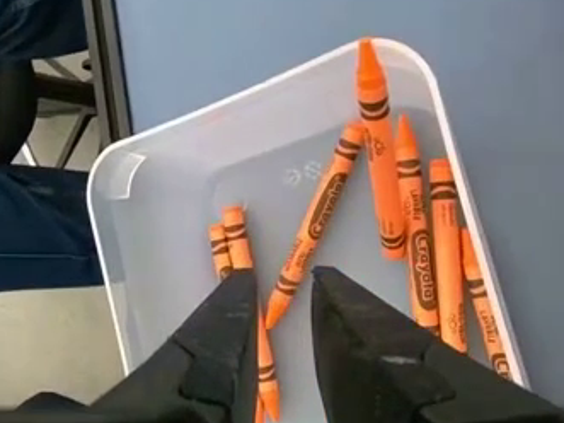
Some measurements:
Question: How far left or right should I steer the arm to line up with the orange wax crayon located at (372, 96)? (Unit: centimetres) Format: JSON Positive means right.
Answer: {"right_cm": 2.8}

